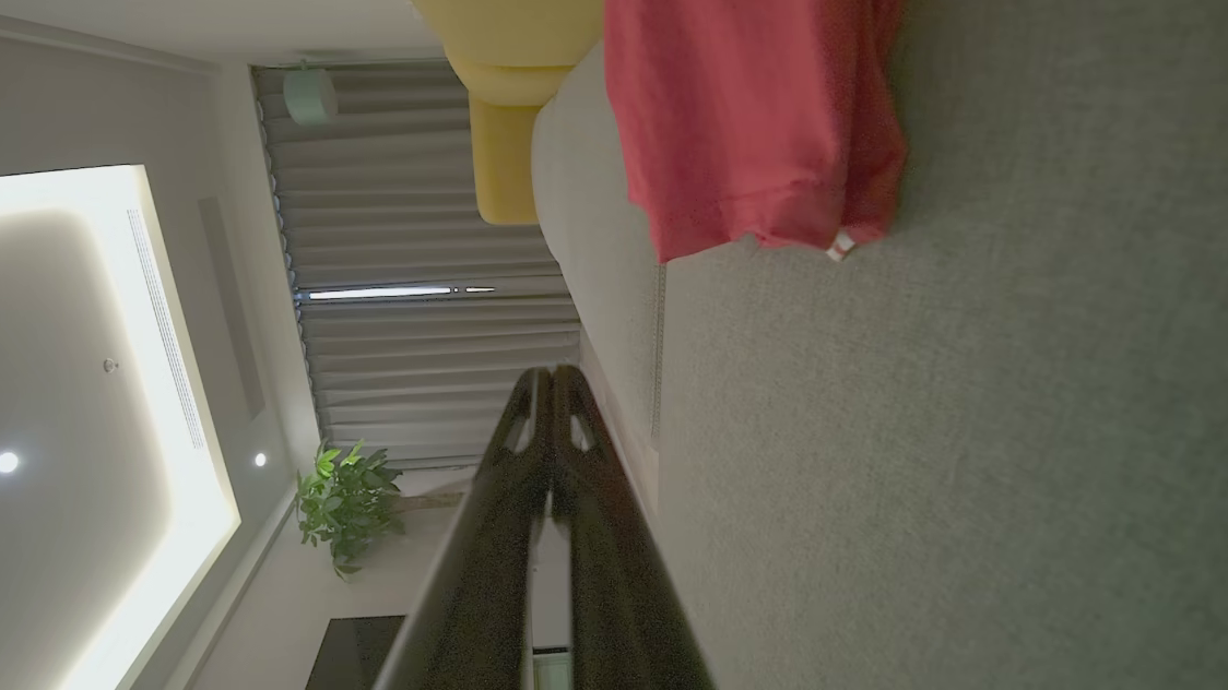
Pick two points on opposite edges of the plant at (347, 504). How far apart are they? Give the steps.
Physical size ≈ 70.1 cm
Edge pixels: (304, 541), (391, 468)
Apparent size = √((391 - 304)² + (541 - 468)²) = 114 px
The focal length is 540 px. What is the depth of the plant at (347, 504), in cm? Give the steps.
Depth = focal length · physical size / apparent size = 540 · 70.1 / 114 = 332.1 cm
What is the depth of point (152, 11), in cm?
187.0
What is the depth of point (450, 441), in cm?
422.8
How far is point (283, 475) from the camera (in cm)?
405.2
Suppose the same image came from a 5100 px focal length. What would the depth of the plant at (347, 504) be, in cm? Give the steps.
Depth = focal length · physical size / apparent size = 5100 · 70.1 / 114 = 3136.1 cm
